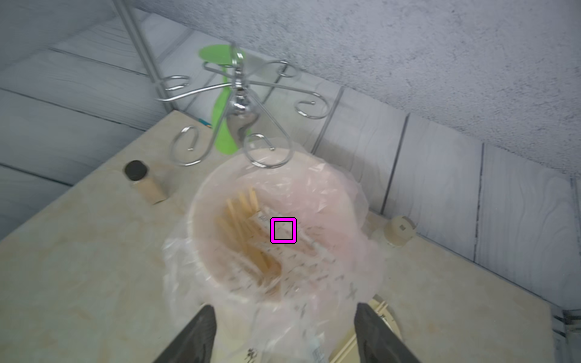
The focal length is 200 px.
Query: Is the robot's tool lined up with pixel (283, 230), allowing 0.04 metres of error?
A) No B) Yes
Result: A) No
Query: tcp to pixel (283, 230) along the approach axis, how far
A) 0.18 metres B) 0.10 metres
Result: A) 0.18 metres
